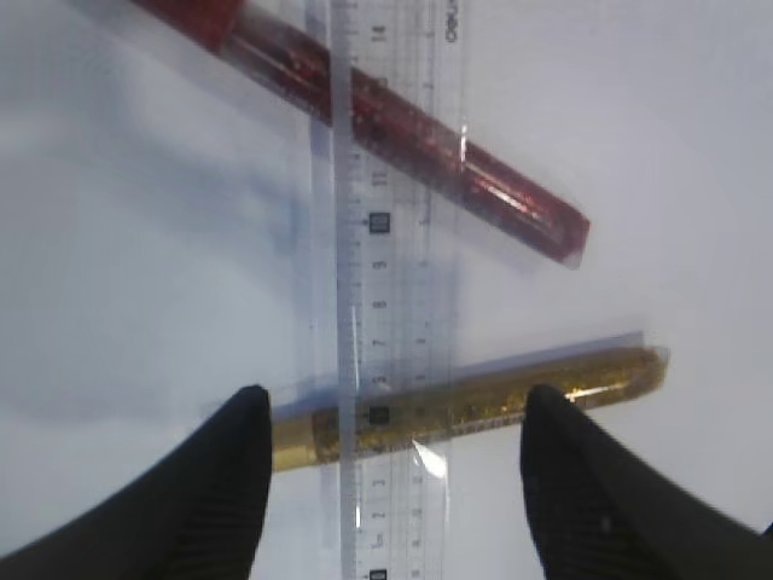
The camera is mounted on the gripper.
Input: How far back from the lens is the red glitter pen @ (261, 45)?
Output: 127 millimeters
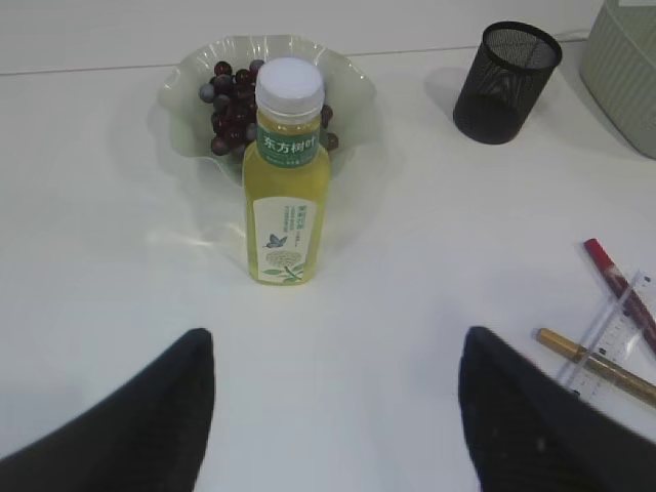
Input: How far back from the lens is the white cap @ (290, 82)?
Output: 293 millimeters
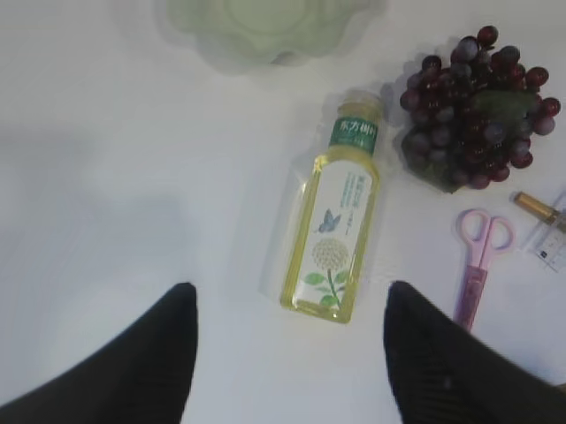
Input: How far back from the lens is the scissors @ (482, 249)?
Output: 412 millimeters
